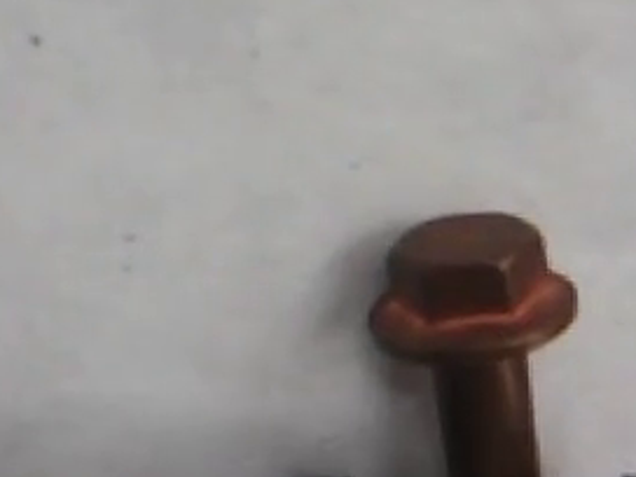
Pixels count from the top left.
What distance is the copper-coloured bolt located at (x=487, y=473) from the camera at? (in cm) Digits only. 10.8
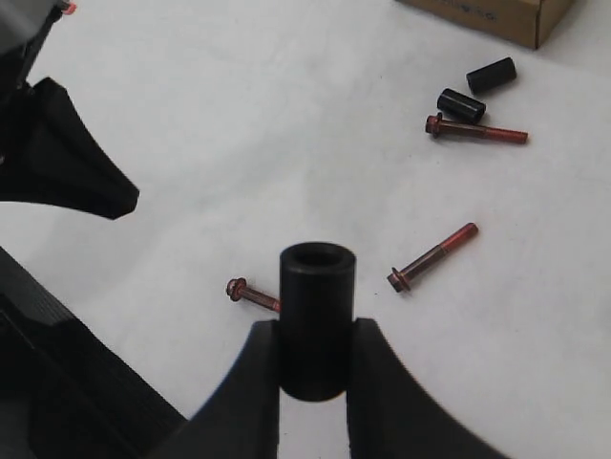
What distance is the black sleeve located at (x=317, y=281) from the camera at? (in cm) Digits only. 10.2
